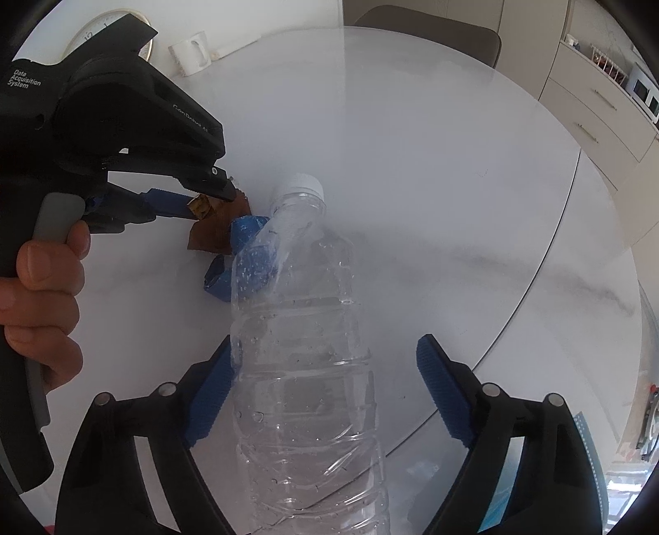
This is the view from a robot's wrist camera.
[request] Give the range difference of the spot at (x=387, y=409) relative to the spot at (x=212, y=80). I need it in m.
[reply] -0.210
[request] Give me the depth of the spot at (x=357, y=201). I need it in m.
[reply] 0.185
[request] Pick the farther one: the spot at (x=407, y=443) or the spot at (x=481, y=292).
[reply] spot at (x=481, y=292)
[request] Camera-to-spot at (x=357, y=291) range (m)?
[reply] 0.156
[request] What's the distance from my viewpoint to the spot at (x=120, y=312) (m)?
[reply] 0.160
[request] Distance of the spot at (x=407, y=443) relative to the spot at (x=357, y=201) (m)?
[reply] 0.167
